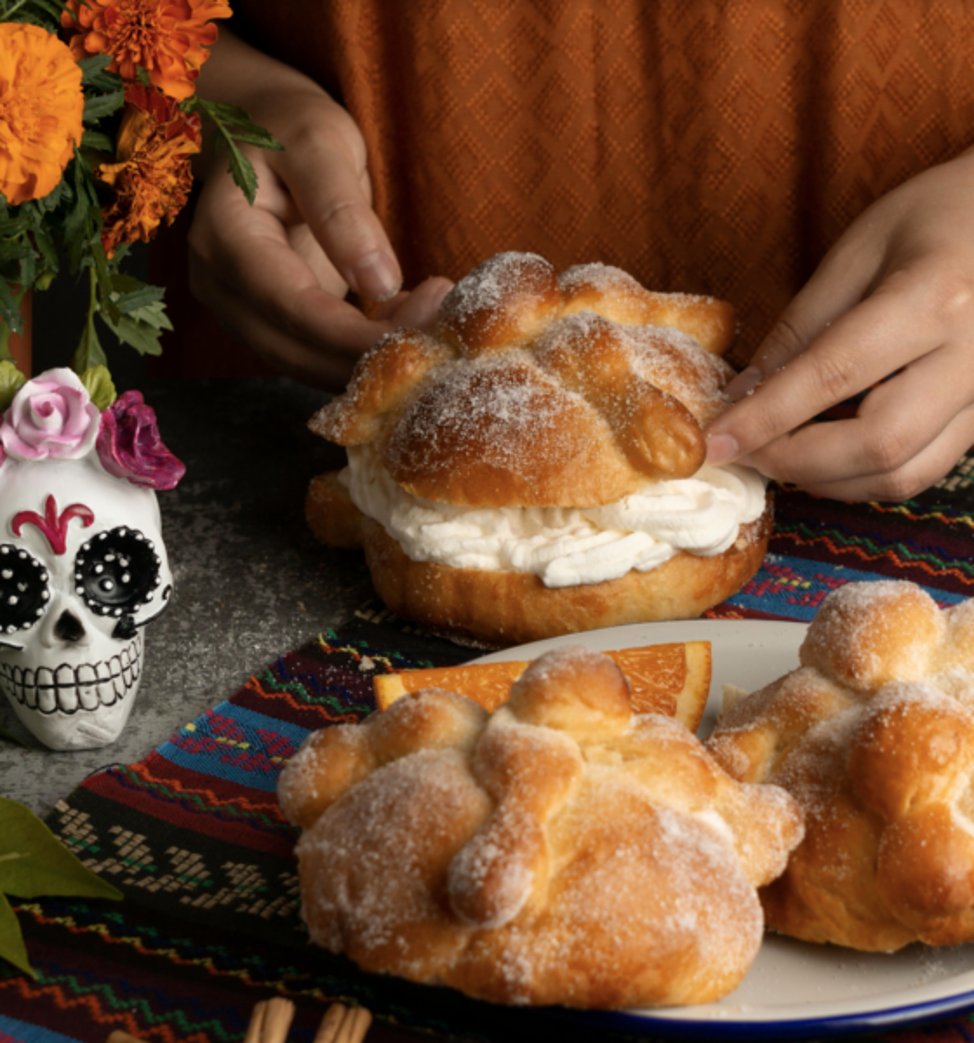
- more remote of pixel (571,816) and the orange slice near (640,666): orange slice near (640,666)
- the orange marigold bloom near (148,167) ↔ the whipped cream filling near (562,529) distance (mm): 144
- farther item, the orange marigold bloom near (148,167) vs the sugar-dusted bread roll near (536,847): orange marigold bloom
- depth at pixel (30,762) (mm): 458
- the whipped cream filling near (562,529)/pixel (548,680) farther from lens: whipped cream filling near (562,529)
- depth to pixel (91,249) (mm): 449
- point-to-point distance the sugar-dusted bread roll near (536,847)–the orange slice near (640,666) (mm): 120
